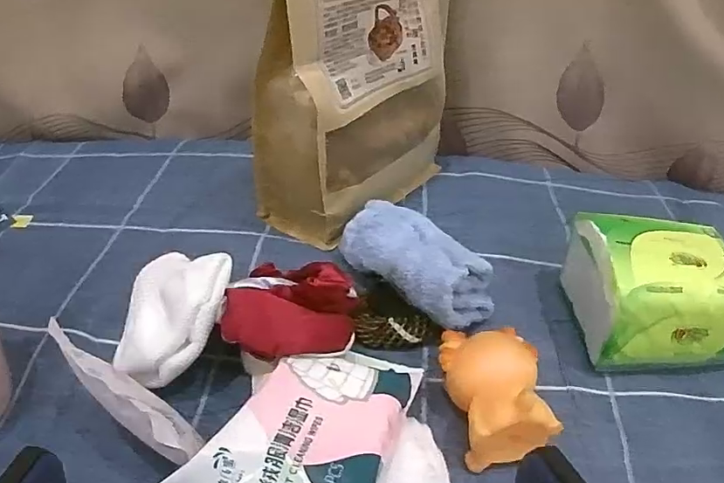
**In this photo, which way must the wipes packet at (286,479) travel vertically to reach the green tissue pack: up or down?**
up

**With respect to the camera, is the light-blue towel at (392,243) moved farther or closer when it's brought to the wipes packet?**
closer

**The green tissue pack is the destination. Which way should the wipes packet be pushed: left or right?**
right

**On screen, must the light-blue towel at (392,243) move down or up to reach the wipes packet?**
down

**To bring the light-blue towel at (392,243) to the green tissue pack, should the robot move it toward the left or the right side of the image?**
right

